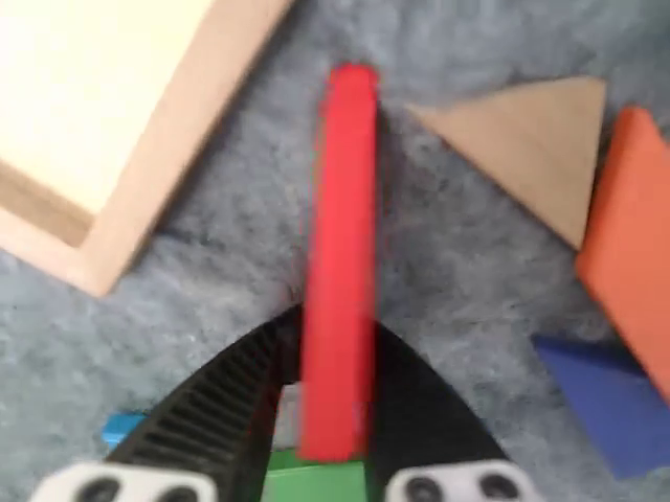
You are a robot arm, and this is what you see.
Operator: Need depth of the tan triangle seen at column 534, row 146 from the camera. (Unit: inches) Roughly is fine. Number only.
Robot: 4
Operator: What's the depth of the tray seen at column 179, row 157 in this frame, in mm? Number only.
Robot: 90
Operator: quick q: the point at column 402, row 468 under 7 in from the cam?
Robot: Yep
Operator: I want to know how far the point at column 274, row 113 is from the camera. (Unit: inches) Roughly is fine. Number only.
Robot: 4
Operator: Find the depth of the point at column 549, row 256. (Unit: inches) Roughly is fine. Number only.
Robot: 4
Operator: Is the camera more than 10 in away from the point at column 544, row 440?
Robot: Nope
